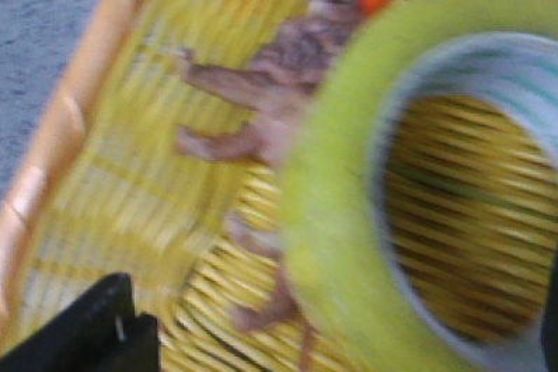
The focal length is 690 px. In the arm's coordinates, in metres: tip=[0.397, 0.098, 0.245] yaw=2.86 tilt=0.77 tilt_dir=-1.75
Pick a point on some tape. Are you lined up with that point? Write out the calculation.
Tape: pixel (351, 230)
Spot straight below the gripper: (367, 345)
Offset right in the image: about -0.002 m
Offset up in the image: about 0.025 m
Image right, in the arm's axes = (cos(yaw), sin(yaw)) = (cos(2.86), sin(2.86)) = (-0.961, 0.278)
Image up, in the arm's axes = (-sin(yaw), cos(yaw)) = (-0.278, -0.961)
Move = offset right * image right + offset up * image up = -0.002 * (-0.961, 0.278) + 0.025 * (-0.278, -0.961) = (-0.005, -0.025) m
Goal = tip + move = (0.397, 0.098) + (-0.005, -0.025) = (0.392, 0.073) m
Distance to move = sqrt((-0.005)^2 + (-0.025)^2) = 0.025 m
Lined up (within 0.02 m)? 0.025 >= 0.02, so no
